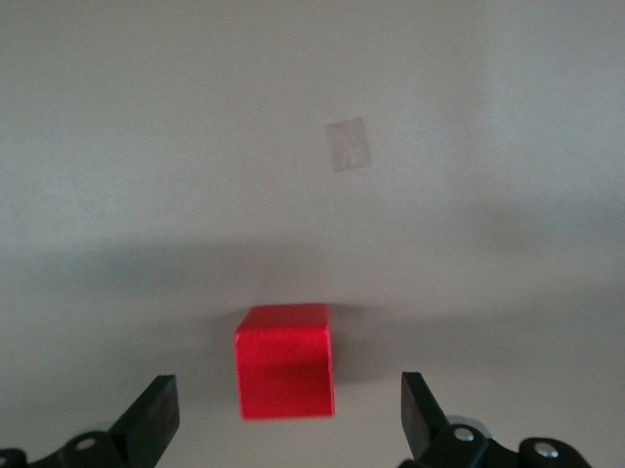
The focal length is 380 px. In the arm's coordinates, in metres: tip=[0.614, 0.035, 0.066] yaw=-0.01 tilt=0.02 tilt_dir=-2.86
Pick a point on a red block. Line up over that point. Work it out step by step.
Red block: pixel (283, 346)
Spot straight below the gripper: (296, 355)
Error right in the image: about -0.006 m
Error up in the image: about 0.005 m
Image right, in the arm's axes = (cos(yaw), sin(yaw)) = (cos(-0.01), sin(-0.01)) = (1.000, -0.010)
Image up, in the arm's axes = (-sin(yaw), cos(yaw)) = (0.010, 1.000)
Move = error right * image right + error up * image up = -0.006 * (1.000, -0.010) + 0.005 * (0.010, 1.000) = (-0.006, 0.005) m
Target = tip + move = (0.614, 0.035) + (-0.006, 0.005) = (0.608, 0.040) m
Length of the move = sqrt((-0.006)^2 + 0.005^2) = 0.008 m
Lined up before the move (within 0.02 m)? 0.008 < 0.02, so yes
